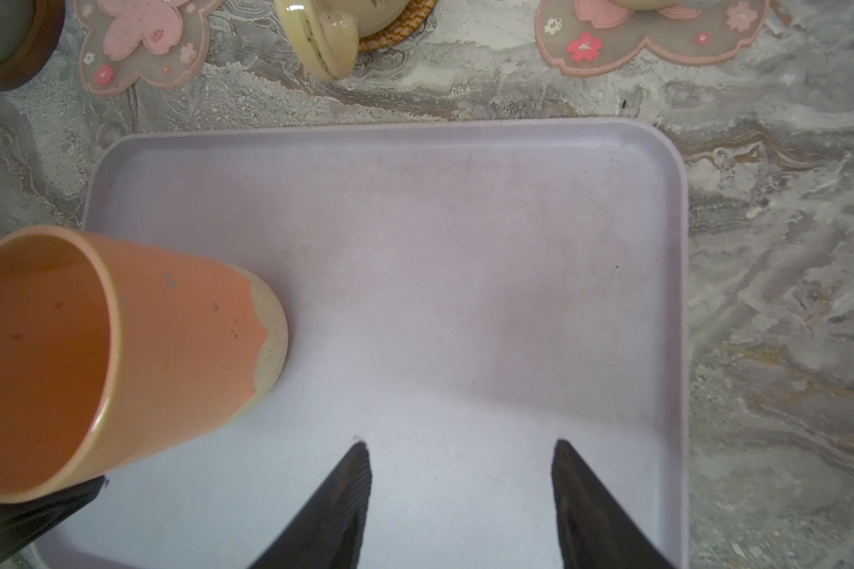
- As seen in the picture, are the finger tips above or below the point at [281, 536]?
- Above
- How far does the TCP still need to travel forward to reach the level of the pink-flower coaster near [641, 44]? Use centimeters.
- Approx. 15.4 cm
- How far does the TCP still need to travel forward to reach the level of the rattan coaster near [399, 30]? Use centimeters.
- Approx. 18.7 cm
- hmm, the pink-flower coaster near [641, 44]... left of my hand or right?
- Right
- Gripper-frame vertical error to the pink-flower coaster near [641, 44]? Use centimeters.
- Up: 11.8 cm
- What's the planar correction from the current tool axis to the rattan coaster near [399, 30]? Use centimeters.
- Left: 3.9 cm and up: 13.0 cm
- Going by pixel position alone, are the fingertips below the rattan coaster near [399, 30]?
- Yes
